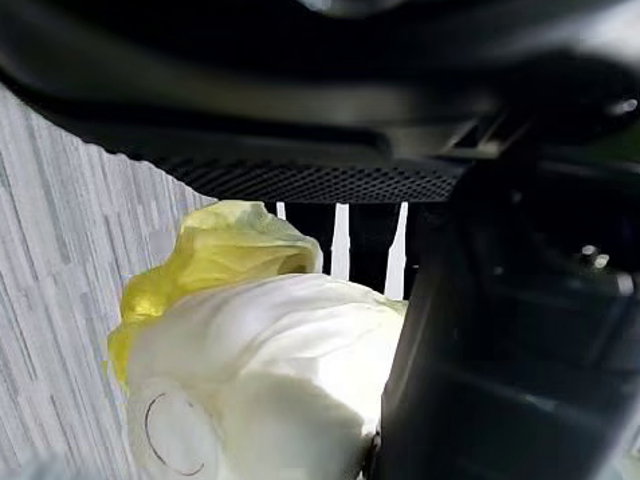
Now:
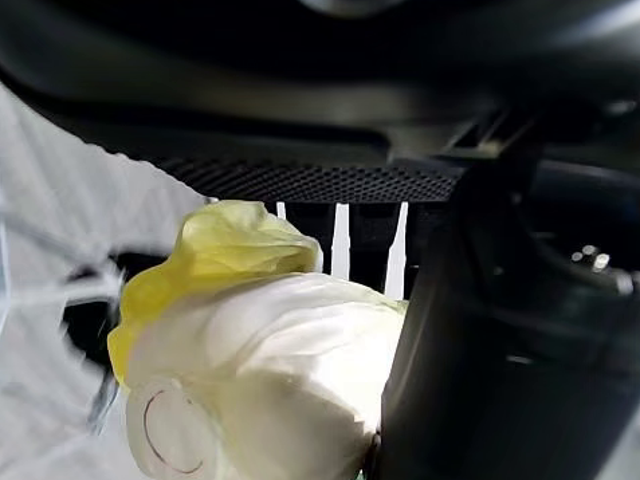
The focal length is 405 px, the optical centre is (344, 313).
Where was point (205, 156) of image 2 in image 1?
on the gripper
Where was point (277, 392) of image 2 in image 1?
moved
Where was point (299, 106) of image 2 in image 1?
on the gripper
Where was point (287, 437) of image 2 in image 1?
moved
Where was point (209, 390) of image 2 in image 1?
moved
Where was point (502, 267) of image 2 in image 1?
on the gripper
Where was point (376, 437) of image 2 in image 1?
on the gripper
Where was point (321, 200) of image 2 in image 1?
on the gripper
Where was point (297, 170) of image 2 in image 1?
on the gripper
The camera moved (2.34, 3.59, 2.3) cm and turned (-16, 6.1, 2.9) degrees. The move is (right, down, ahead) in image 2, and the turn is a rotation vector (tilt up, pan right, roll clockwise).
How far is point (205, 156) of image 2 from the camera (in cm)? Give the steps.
In image 1: it moves with the camera, so can't triangulate
Depth ≈ 6.0 cm
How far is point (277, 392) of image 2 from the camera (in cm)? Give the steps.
In image 1: it moved, so can't triangulate
Depth ≈ 9.1 cm
